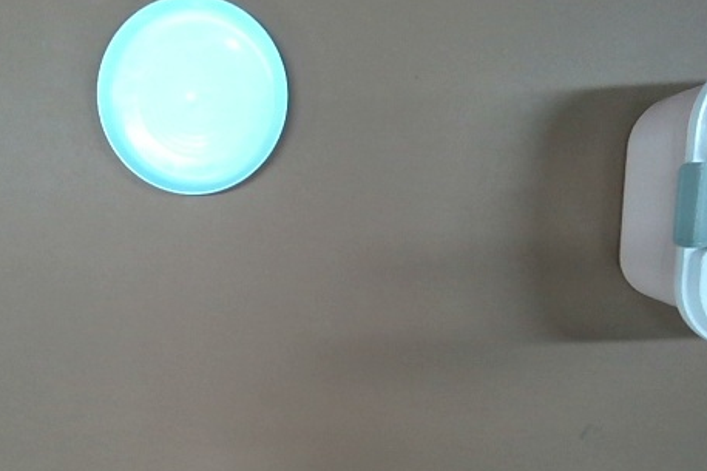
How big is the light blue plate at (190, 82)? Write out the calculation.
True span ≈ 18.5 cm
Edges: (123, 25), (261, 163)
Apparent span = √((261 − 123)² + (163 − 25)²) = 195 px
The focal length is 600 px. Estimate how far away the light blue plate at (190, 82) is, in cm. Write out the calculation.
Distance from the camera = focal length × true span / apparent span = 600 × 18.5 / 195 = 56.9 cm
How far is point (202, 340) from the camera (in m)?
0.643
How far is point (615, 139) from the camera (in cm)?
59.4
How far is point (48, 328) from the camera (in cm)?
64.4
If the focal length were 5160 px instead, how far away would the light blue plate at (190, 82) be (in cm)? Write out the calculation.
Distance from the camera = focal length × true span / apparent span = 5160 × 18.5 / 195 = 489.5 cm
